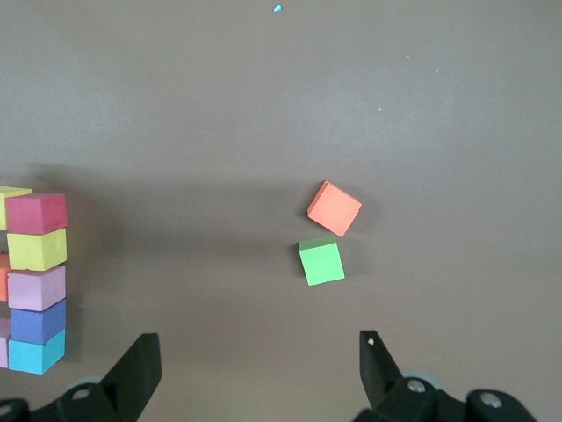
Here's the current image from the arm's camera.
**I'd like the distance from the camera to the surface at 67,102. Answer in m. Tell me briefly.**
From where the picture was taken, the surface at 67,102 is about 0.566 meters away.

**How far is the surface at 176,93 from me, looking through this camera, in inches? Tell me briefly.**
The surface at 176,93 has a depth from the camera of 21.7 inches.

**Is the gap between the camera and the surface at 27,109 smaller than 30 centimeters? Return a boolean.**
False

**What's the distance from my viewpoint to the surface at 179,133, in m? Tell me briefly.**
The depth of the surface at 179,133 is 0.564 meters.

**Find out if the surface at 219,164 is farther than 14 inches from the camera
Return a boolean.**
True

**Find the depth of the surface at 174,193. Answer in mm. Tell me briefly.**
In camera coordinates, the surface at 174,193 has a depth of 583 millimeters.

